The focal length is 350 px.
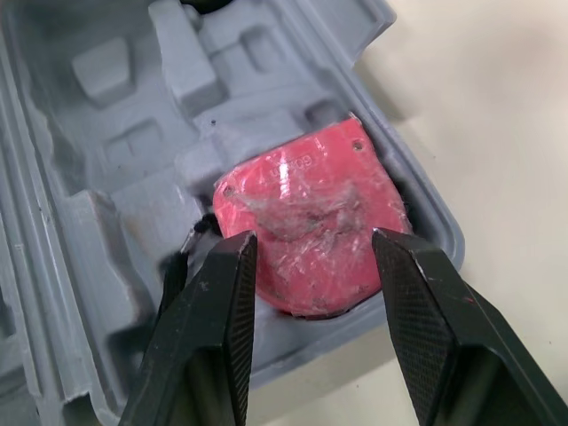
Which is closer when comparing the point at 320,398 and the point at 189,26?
the point at 320,398

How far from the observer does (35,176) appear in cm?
12.5

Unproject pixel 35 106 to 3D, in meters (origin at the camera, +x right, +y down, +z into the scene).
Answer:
(-0.104, -0.045, 0.140)

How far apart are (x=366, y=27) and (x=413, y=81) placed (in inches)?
1.15

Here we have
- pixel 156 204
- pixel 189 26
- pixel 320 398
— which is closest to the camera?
pixel 320 398

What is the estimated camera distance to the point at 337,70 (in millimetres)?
121

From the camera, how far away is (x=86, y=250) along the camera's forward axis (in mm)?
114

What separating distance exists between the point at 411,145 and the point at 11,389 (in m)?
0.152

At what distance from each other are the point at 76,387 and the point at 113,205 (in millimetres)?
58

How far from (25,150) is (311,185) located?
110 millimetres

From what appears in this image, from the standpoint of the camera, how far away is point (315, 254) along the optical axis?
0.330 ft

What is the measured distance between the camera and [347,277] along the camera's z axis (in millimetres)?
98

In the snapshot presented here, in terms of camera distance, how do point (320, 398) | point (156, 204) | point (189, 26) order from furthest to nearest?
point (189, 26), point (156, 204), point (320, 398)

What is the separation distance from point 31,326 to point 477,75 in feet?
0.575

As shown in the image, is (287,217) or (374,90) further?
(374,90)

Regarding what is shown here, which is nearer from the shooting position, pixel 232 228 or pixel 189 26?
pixel 232 228

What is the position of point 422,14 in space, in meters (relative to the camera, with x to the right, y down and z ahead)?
(0.055, -0.083, 0.141)

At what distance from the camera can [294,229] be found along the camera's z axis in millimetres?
103

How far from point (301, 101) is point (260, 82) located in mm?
20

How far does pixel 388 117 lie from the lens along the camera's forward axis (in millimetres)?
128

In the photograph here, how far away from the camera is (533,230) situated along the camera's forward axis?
111 millimetres

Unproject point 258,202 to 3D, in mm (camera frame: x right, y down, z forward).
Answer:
(-9, -4, 107)

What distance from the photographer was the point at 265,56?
0.449ft
